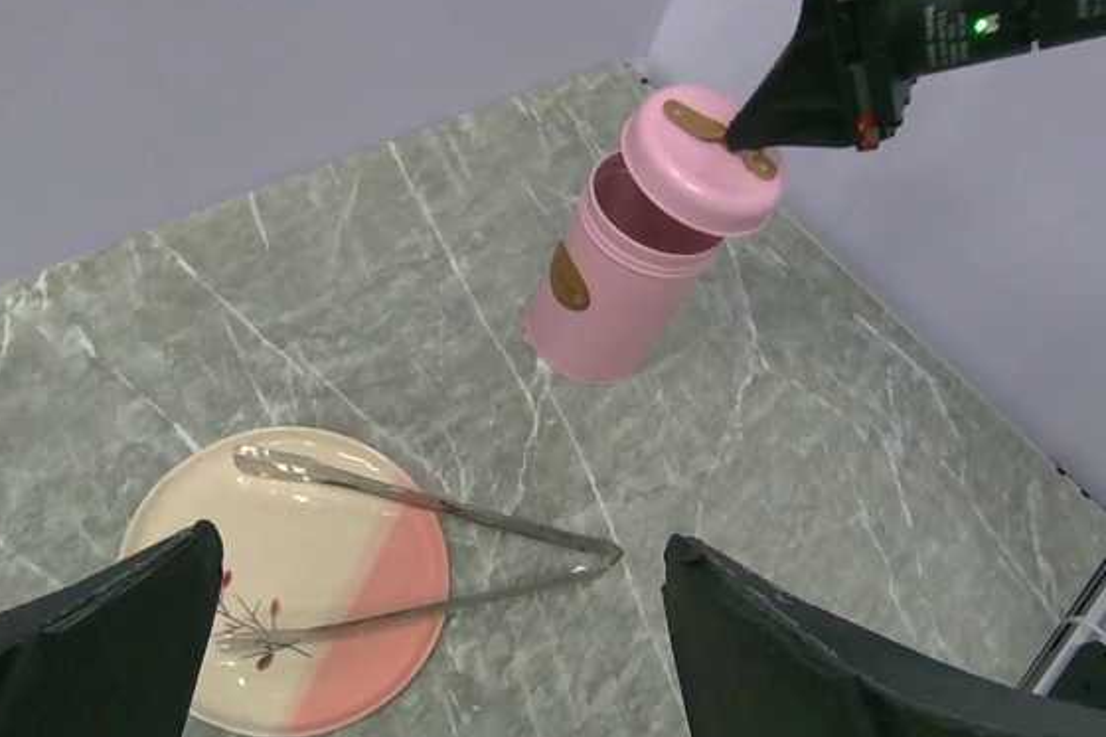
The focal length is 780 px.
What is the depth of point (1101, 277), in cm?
66.9
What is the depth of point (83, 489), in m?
0.508
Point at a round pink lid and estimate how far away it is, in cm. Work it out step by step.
Location: (696, 180)
Opposite edges: (644, 103), (763, 222)
Apparent size = sqrt((763 - 644)**2 + (222 - 103)**2) = 168 px
Real size ~ 10.4 cm
Depth = focal length * real size / apparent size = 780 * 10.4 / 168 = 48.3 cm
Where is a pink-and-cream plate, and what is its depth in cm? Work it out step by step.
Location: (313, 552)
Opposite edges: (235, 434), (359, 719)
Apparent size = sqrt((359 - 235)**2 + (719 - 434)**2) = 311 px
Real size ~ 21.0 cm
Depth = focal length * real size / apparent size = 780 * 21.0 / 311 = 52.7 cm
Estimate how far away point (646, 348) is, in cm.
62.5
